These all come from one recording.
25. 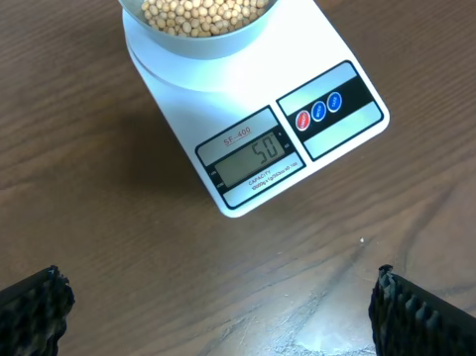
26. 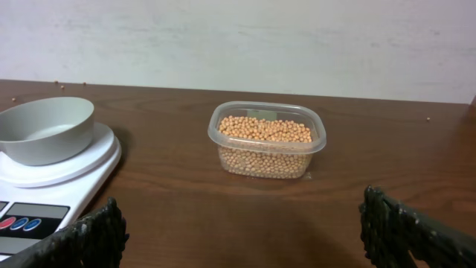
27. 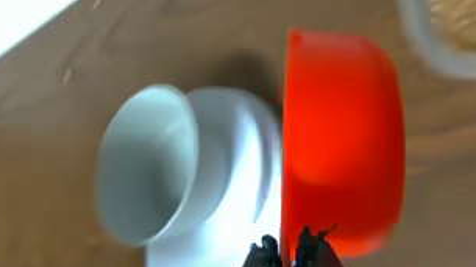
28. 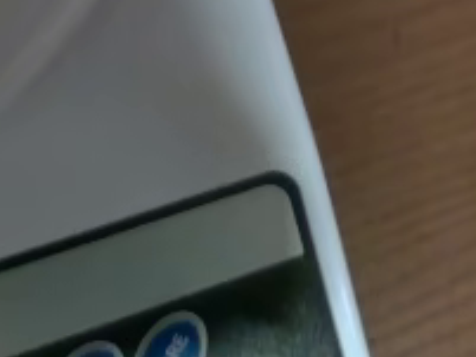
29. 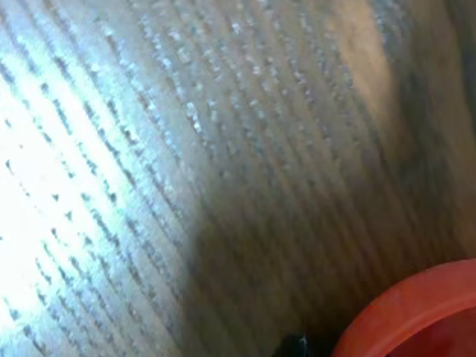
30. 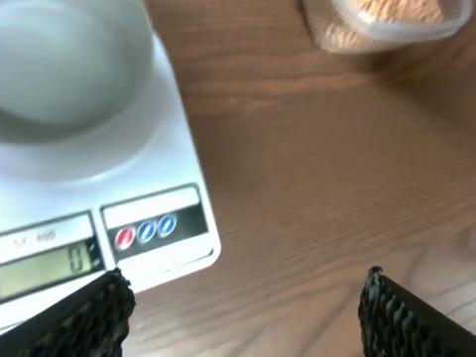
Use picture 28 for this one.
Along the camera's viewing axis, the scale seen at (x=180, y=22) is 12.3 centimeters out.
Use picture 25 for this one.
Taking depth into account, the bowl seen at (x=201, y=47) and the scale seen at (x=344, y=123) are 12.2 centimeters apart.
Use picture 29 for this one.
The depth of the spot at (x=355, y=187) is 8.8 centimeters.
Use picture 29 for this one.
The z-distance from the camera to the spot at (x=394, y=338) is 7.6 centimeters.
